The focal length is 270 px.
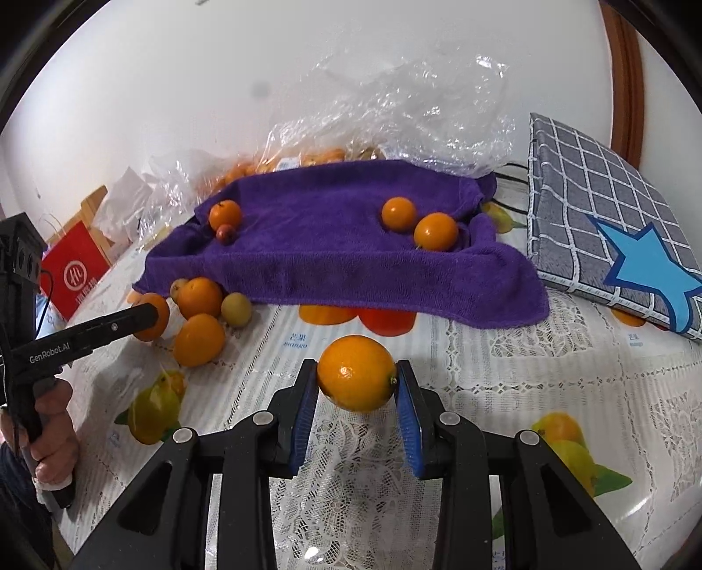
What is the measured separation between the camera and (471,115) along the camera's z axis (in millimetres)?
249

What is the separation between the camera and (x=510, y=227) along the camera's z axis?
0.233 meters

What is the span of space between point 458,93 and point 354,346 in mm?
316

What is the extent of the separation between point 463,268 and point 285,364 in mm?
122

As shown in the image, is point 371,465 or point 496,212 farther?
point 496,212

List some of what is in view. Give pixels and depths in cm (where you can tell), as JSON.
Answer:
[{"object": "smaller orange", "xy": [356, 373], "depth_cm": 10.4}, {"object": "blue star", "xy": [617, 242]}, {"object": "red paper bag", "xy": [75, 272]}]

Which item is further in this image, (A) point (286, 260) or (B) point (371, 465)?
(A) point (286, 260)

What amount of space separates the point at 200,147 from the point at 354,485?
0.710 metres

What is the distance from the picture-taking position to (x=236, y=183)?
356 mm

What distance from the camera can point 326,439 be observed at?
0.401ft

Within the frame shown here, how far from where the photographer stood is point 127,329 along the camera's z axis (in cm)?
14.0

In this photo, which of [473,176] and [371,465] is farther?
[473,176]

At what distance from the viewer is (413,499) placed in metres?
0.093

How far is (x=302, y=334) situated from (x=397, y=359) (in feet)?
0.215

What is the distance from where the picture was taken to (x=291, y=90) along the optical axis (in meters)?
0.347

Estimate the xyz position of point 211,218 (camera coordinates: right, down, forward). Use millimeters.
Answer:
(-173, -96, 280)

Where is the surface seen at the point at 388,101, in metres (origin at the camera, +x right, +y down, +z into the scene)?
(0.047, -0.294, 0.323)

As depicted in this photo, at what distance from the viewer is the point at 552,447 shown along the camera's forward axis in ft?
0.308
